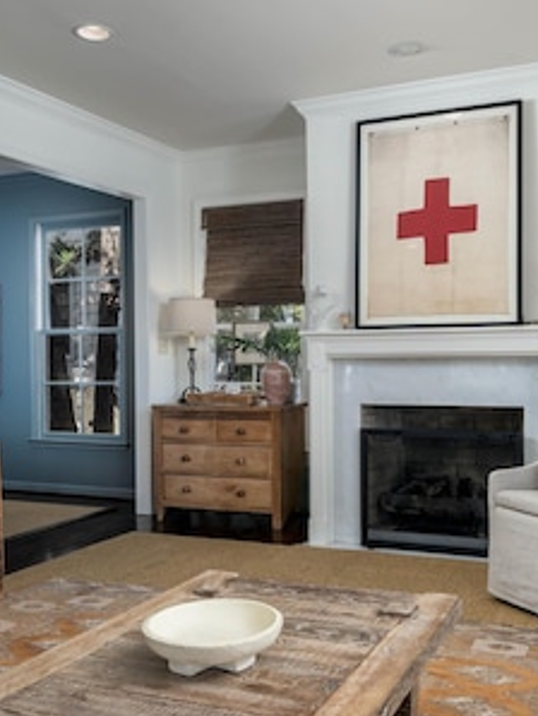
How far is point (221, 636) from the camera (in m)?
1.498
